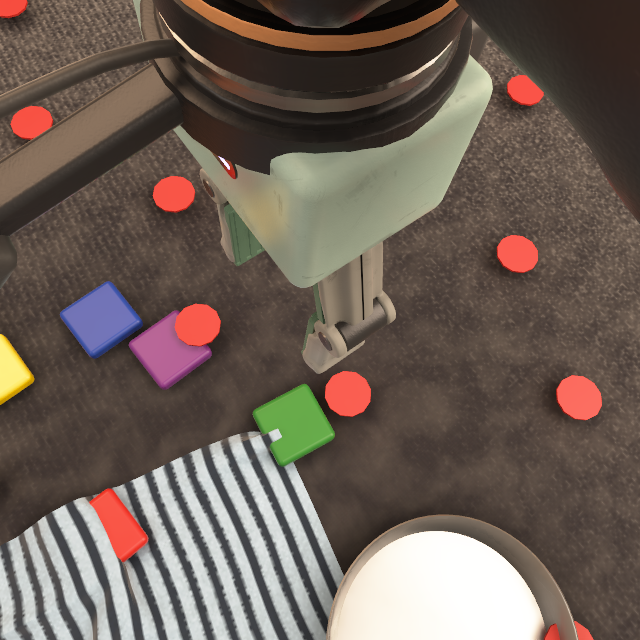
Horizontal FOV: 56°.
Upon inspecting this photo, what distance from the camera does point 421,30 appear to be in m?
0.100

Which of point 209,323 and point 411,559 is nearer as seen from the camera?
point 411,559

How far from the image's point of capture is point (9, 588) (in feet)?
1.952

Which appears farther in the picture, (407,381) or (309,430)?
(407,381)

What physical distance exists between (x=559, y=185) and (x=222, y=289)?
472 mm

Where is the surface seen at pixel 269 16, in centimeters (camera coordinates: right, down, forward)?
(-0.8, -5.0, 10.0)

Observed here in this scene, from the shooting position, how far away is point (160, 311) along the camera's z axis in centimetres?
71.4

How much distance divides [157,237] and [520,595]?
1.893 ft

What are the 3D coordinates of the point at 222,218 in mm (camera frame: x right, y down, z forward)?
(-39, -40, 238)

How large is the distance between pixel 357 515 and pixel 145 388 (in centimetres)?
27.3

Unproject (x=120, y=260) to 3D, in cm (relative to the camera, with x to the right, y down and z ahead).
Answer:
(-24.4, -7.3, 73.6)

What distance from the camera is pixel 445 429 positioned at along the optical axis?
68.1 cm

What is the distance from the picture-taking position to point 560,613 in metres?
0.586

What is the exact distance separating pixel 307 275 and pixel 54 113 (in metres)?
0.796

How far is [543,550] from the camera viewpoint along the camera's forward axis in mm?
639

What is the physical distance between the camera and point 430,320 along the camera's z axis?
2.393 ft

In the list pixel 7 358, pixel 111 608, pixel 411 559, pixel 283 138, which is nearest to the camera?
pixel 283 138

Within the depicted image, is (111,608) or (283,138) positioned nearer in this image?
(283,138)

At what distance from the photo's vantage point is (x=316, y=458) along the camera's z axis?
66.1cm

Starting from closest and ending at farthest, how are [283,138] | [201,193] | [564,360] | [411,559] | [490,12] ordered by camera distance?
[490,12] → [283,138] → [411,559] → [564,360] → [201,193]

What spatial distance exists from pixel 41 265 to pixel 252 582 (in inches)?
17.43

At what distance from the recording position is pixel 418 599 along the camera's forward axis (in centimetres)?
61.0

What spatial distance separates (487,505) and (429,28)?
0.627 m
